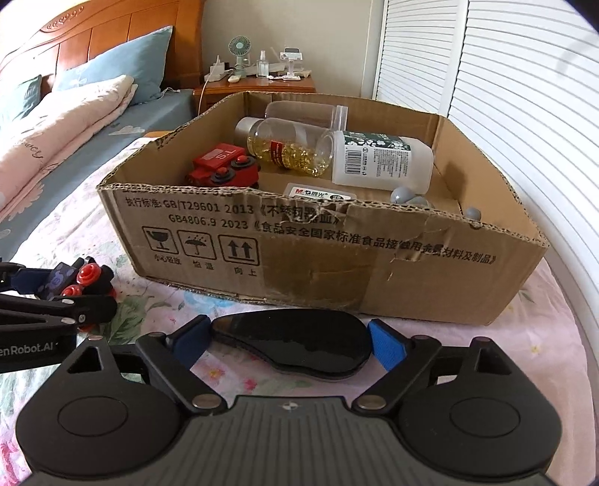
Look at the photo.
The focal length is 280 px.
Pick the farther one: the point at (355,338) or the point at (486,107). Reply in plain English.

The more distant is the point at (486,107).

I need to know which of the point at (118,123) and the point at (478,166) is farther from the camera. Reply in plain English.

The point at (118,123) is further.

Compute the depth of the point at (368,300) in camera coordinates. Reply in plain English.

Estimated at 5.7 inches.

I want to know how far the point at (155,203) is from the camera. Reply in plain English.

About 4.9 inches.

